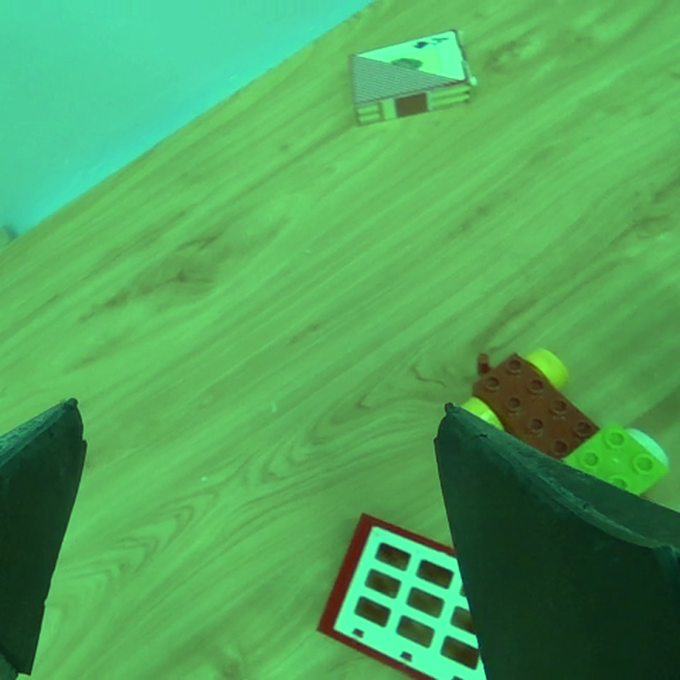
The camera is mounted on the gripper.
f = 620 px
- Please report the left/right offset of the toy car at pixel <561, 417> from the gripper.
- right by 6.2 inches
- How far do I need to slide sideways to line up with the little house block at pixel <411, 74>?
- right by 4.6 inches
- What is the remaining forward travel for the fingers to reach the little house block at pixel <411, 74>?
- 15.5 inches
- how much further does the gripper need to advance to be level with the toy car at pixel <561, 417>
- 3.7 inches
